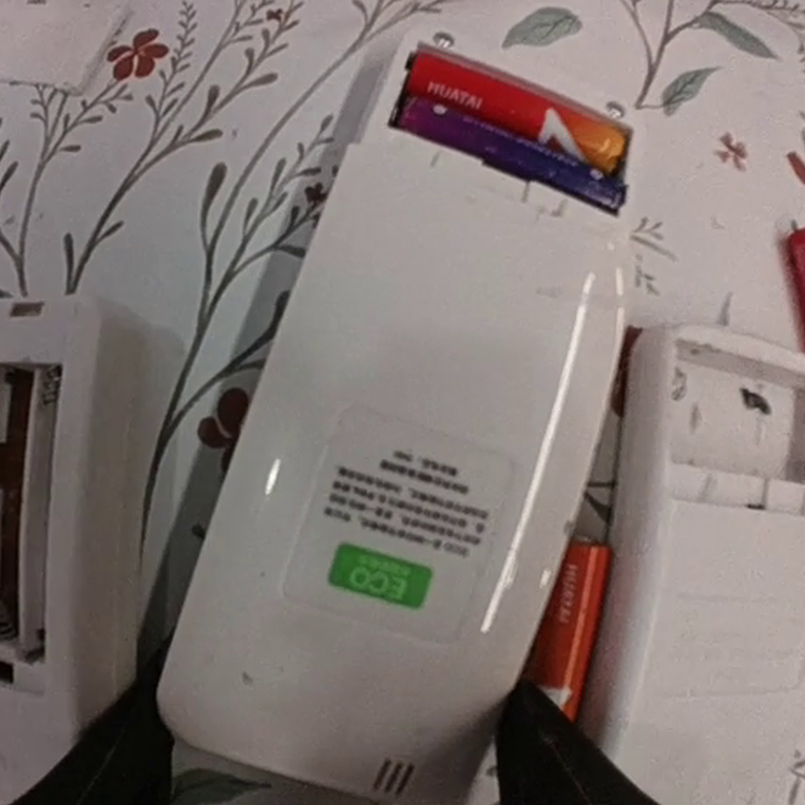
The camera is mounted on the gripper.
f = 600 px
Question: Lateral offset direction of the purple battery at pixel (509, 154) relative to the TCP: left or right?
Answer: right

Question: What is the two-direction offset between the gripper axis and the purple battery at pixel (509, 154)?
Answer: 3.0 centimetres to the right / 8.7 centimetres up

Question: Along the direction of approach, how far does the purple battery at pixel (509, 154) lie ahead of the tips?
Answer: 4.3 centimetres

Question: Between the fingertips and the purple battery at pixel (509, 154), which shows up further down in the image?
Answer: the fingertips

